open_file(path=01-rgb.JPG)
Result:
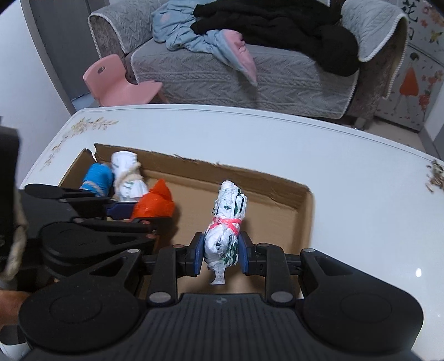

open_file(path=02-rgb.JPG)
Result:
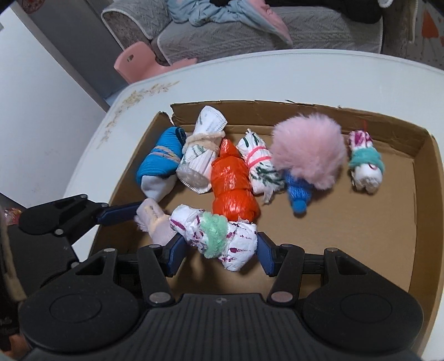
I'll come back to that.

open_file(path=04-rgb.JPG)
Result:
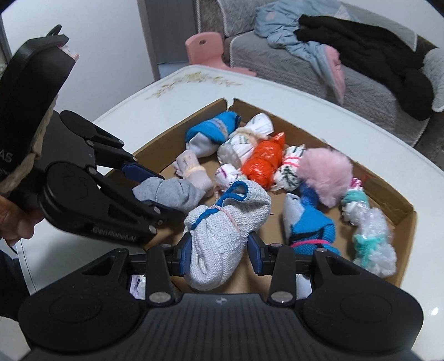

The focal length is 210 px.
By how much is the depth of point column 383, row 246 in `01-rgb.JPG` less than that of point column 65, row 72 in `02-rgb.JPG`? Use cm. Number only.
65.2
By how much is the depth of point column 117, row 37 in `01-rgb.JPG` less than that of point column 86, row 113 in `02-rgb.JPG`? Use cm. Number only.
22.4
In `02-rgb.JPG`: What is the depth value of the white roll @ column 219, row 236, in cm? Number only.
12.0
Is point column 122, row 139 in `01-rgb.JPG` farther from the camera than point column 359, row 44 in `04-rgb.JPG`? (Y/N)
N.
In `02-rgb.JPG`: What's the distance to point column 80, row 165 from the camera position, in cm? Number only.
36.9
